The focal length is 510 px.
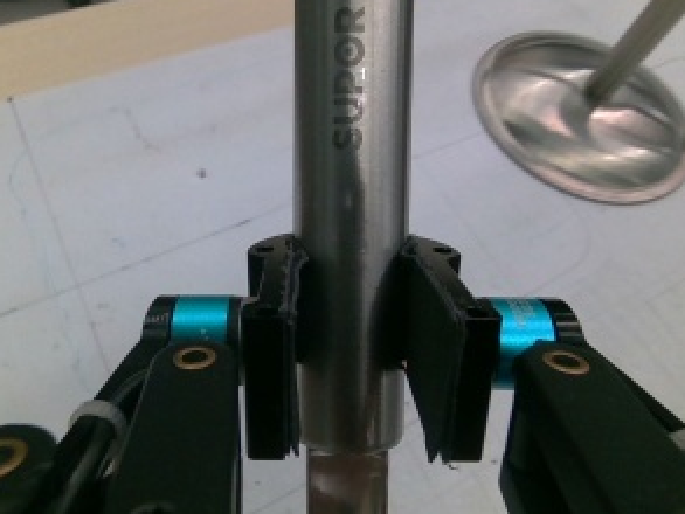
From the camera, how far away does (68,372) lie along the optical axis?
8.40 inches

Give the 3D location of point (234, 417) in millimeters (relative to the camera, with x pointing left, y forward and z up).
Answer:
(13, 60, -19)

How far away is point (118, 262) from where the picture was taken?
241 millimetres

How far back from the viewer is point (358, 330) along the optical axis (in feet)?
0.318

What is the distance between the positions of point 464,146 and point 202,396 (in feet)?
0.928

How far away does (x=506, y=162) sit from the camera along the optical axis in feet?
1.039

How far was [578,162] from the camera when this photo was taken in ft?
1.053

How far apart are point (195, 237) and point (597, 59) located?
11.88 inches

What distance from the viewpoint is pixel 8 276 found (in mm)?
228

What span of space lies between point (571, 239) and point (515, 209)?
0.035 m

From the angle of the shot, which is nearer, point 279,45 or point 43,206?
point 43,206

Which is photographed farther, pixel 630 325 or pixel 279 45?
pixel 279 45

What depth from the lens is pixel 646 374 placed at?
0.265m

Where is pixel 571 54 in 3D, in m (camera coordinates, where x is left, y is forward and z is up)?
(-0.158, 0.364, 0.140)

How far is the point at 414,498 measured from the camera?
21.8 cm

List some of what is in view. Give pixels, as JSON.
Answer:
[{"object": "cylindrical spoon handle", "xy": [349, 209]}]

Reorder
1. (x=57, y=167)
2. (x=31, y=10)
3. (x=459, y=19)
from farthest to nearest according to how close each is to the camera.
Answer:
1. (x=31, y=10)
2. (x=459, y=19)
3. (x=57, y=167)

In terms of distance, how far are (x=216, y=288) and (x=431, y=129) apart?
0.167 m
